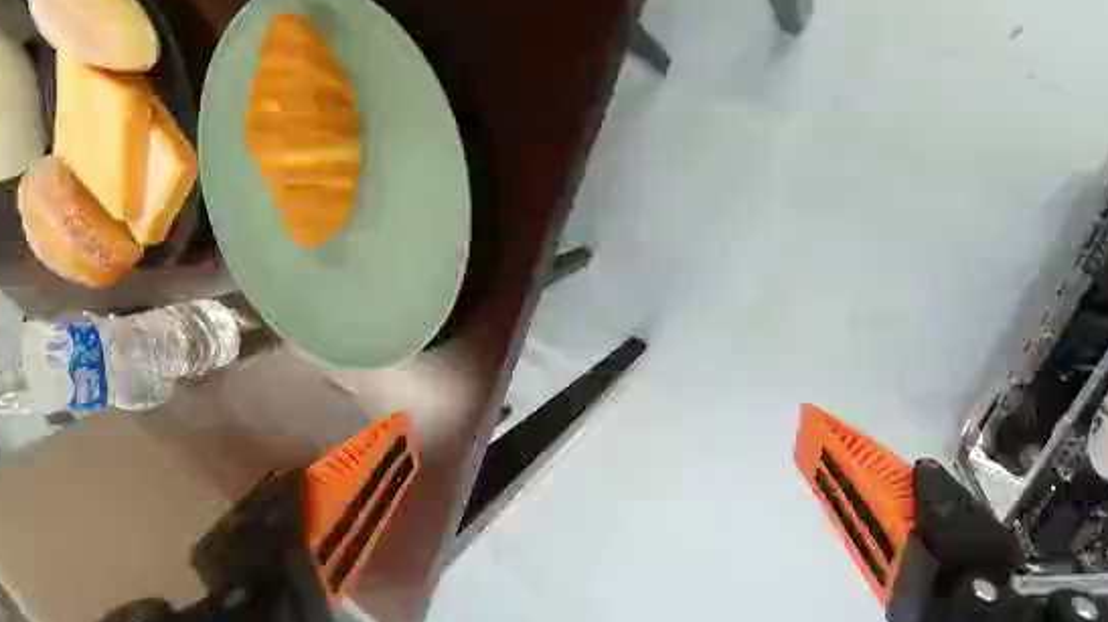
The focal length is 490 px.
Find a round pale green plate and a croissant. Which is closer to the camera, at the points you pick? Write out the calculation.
Round pale green plate: at (363, 300), depth ≈ 35.1 cm
Croissant: at (298, 122), depth ≈ 28.7 cm
Depths: 28.7 < 35.1
Closer: croissant
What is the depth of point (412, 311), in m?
0.331
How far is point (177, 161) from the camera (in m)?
0.379
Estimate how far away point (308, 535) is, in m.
0.120
